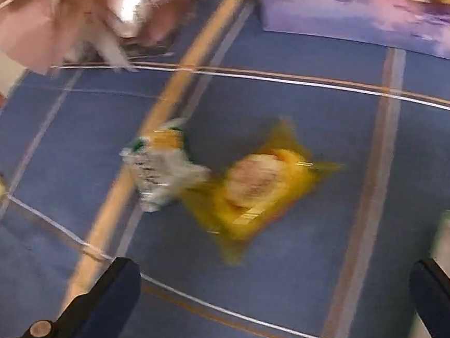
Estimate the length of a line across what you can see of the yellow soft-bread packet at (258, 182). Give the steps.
Actual size ~ 9.2 cm
Edge pixels: (207, 230), (299, 145)
Apparent size = sqrt((299 - 207)**2 + (230 - 145)**2) = 125 px
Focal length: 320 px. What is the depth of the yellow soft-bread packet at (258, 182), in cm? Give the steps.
Distance = focal length * actual size / apparent size = 320 * 9.2 / 125 = 23.6 cm
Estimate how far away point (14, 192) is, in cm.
31.7
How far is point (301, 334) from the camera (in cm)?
20.3
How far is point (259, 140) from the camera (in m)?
0.28
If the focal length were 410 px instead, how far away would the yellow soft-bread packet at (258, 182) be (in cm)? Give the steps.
Distance = focal length * actual size / apparent size = 410 * 9.2 / 125 = 30.2 cm
